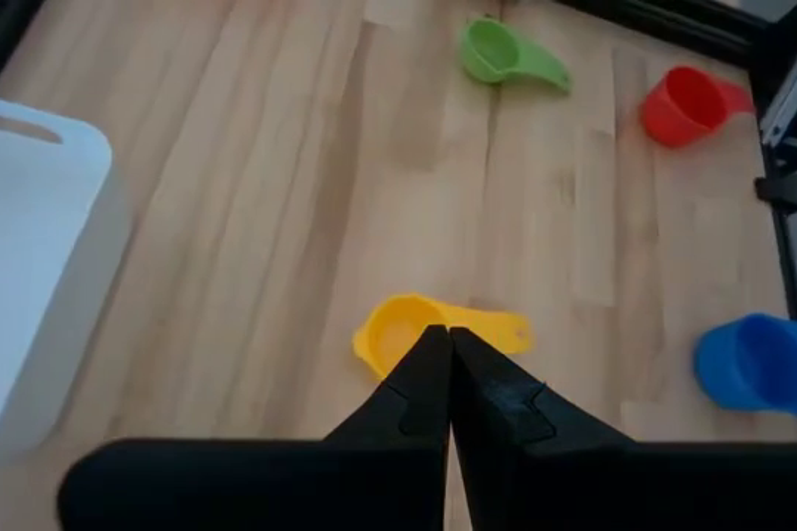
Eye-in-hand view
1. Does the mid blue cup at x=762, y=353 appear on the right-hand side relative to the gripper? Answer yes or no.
yes
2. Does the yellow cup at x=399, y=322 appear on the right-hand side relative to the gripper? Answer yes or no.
no
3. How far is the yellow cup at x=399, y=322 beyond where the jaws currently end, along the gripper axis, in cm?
21.7 centimetres
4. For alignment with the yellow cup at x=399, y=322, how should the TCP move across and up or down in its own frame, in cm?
2.1 centimetres left, 9.9 centimetres down
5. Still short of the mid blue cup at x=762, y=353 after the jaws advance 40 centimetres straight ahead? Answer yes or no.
no
